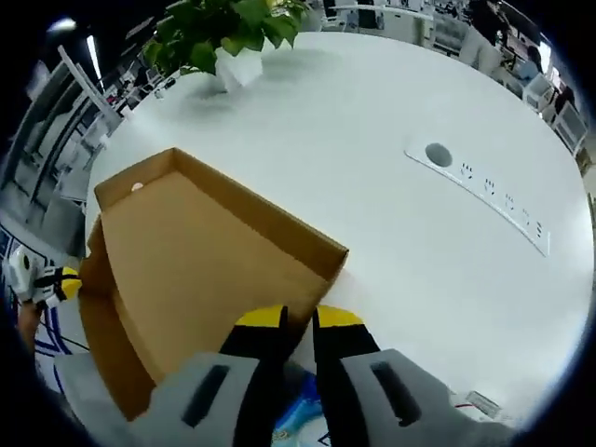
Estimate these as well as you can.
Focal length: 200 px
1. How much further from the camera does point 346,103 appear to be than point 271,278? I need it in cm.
approx. 11.1 cm
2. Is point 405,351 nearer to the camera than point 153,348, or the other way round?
point 153,348
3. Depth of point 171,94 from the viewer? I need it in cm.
approx. 57.1 cm
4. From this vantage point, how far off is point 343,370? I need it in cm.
approx. 5.1 cm
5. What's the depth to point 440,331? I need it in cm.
approx. 12.6 cm
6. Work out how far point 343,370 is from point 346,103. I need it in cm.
approx. 32.8 cm
